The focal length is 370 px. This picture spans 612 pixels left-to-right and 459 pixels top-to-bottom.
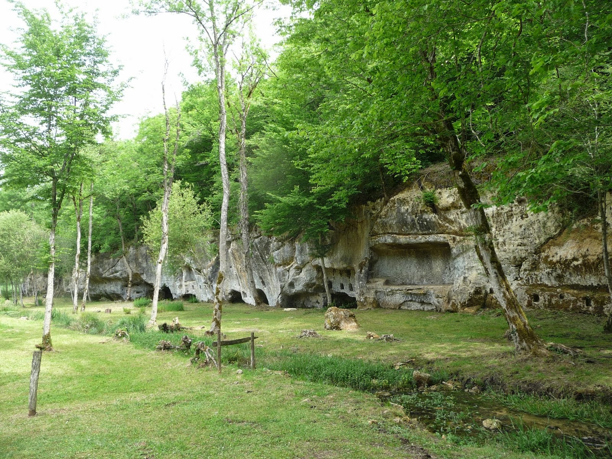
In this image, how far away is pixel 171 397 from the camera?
777 cm

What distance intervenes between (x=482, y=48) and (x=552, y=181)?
433 centimetres

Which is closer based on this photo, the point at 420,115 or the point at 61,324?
the point at 420,115

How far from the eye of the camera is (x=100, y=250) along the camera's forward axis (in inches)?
1518

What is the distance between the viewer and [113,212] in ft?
125

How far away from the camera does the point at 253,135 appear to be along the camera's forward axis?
95.8 ft

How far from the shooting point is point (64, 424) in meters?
6.45

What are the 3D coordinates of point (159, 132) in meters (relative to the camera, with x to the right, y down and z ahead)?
(-8.30, -5.52, 21.08)

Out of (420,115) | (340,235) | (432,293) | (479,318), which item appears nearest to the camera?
(420,115)

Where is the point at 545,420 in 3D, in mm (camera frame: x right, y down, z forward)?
(4140, 3300, 6430)

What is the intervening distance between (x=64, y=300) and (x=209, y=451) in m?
45.1

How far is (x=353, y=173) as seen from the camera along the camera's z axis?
19.6 meters

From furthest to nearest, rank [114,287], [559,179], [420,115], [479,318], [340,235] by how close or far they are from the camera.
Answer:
[114,287] > [340,235] > [479,318] > [420,115] > [559,179]

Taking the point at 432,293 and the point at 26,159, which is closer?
the point at 26,159

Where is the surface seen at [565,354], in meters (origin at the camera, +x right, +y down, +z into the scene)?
(6.08, 2.92, 8.71)

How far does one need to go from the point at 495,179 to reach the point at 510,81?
2.18 metres

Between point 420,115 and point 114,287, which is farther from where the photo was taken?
point 114,287

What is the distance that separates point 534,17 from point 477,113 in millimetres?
3139

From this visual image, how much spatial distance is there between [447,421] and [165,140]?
17683 millimetres

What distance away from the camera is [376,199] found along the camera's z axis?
21.3m

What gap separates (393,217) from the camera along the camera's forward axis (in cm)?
1952

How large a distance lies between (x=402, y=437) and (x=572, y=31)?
8605 millimetres

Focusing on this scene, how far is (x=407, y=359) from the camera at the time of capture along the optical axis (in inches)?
389
